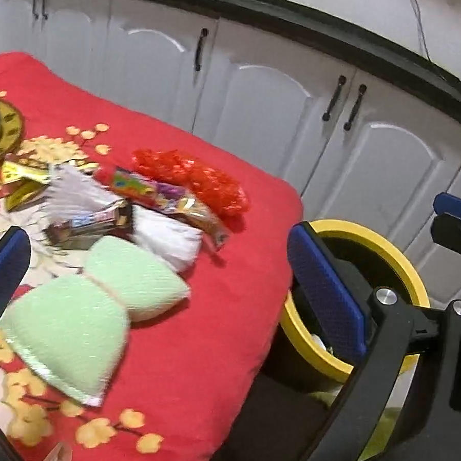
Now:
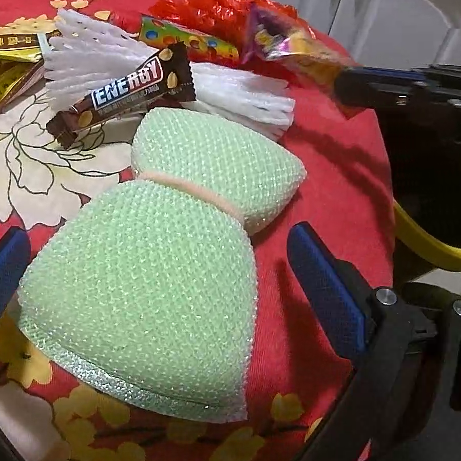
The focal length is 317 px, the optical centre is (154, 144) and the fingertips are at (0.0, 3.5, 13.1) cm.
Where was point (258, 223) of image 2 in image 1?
[140, 313]
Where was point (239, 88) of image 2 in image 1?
[163, 232]
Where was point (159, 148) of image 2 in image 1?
[98, 260]
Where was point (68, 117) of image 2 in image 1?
[55, 230]
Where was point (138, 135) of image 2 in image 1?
[91, 250]
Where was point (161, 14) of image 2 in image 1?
[139, 161]
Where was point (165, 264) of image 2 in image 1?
[80, 320]
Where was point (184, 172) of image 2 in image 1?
[106, 277]
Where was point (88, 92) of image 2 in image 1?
[70, 217]
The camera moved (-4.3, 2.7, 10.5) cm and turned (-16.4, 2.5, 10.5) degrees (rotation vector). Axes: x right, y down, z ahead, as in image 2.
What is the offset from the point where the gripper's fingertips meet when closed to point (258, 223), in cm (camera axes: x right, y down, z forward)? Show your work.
In image 1: (140, 313)
Lens distortion: large, but it has little effect on this depth
With the camera's turn undone = (140, 313) rotated by (16.4, -2.5, -10.5) degrees = (148, 211)
Disparity in x = 148 - 258 = -110 px
Pixels from centre = 148 - 154 = -6 px
Depth = (focal length × move right - pixels from centre × move ahead) / disparity = (317 × (-4.3) - (-6) × 10.5) / (-110) = (-1363.1 - (-63)) / (-110) = -1300.1 / (-110) = 11.8 cm
Right of the camera ≈ 4.1 cm
Down from the camera ≈ 3.1 cm
From the fingertips = (right, down, depth) - fingertips = (4.1, 3.1, 11.8) - (0.0, 3.5, 13.1) = (4.1, -0.4, -1.3) cm
If I closed now, would that point be between the fingertips? maybe
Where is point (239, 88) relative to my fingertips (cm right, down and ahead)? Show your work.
In image 1: (163, 232)
Lens distortion: small
With the camera's turn undone = (163, 232) rotated by (16.4, -2.5, -10.5) degrees = (156, 138)
Disparity in x = 156 - 239 = -83 px
Pixels from centre = 156 - 154 = 2 px
Depth = (focal length × move right - pixels from centre × move ahead) / disparity = (317 × (-4.3) - 2 × 10.5) / (-83) = (-1363.1 - 21) / (-83) = -1384.1 / (-83) = 16.7 cm
Right of the camera ≈ 4.6 cm
Down from the camera ≈ -3.1 cm
From the fingertips = (right, down, depth) - fingertips = (4.6, -3.1, 16.7) - (0.0, 3.5, 13.1) = (4.6, -6.6, 3.6) cm
If I closed now, would that point be between the fingertips? no
